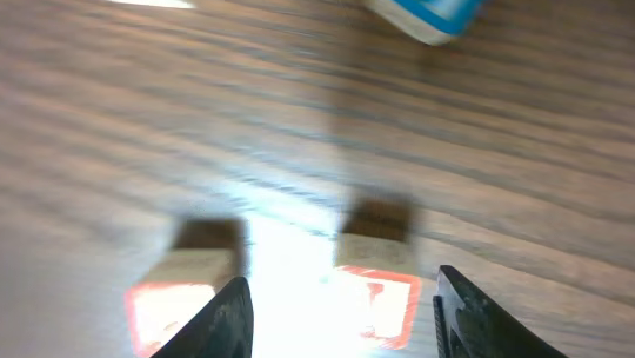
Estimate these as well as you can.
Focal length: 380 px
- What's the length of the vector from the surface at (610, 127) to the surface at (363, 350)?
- 0.140 m
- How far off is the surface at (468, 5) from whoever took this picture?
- 0.111 m
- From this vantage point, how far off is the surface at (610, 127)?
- 0.144 m
